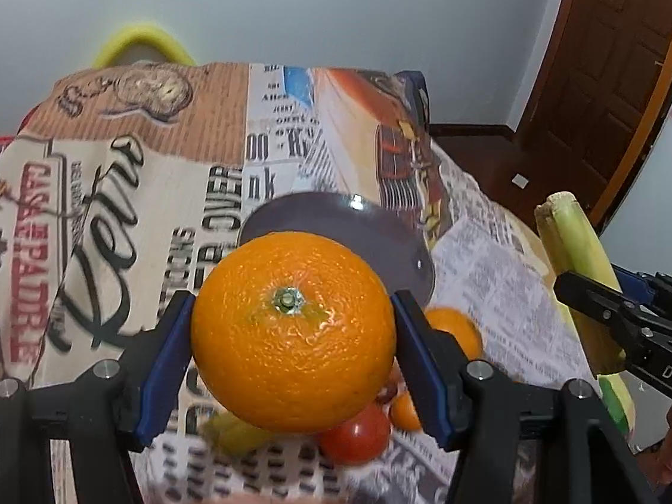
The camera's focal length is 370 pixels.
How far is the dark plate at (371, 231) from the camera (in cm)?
38.6
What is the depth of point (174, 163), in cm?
44.1
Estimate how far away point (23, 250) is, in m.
0.275
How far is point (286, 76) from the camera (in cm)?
62.1
